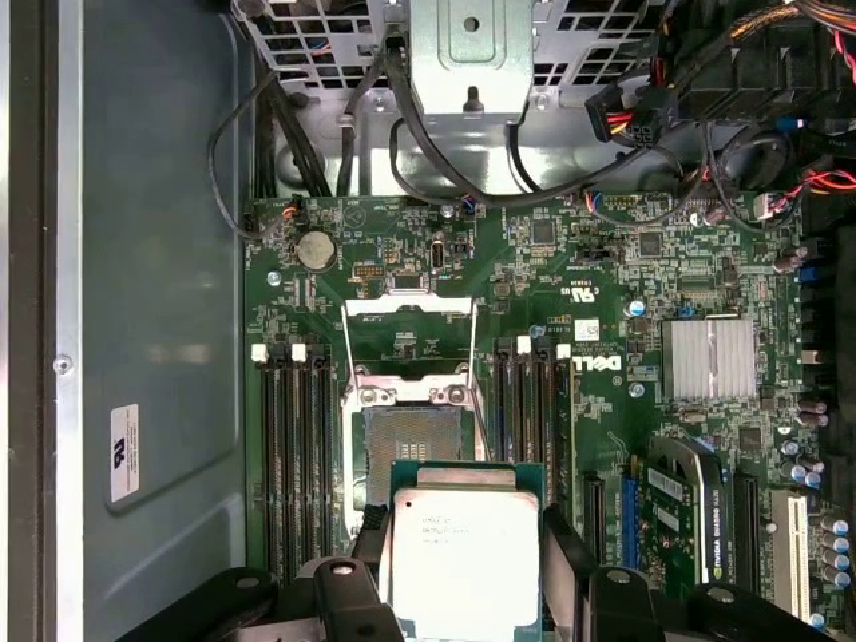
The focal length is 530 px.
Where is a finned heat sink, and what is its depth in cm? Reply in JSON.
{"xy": [709, 363], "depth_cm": 27.5}
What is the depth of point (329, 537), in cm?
28.2
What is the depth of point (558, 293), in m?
0.29
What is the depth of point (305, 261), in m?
0.28
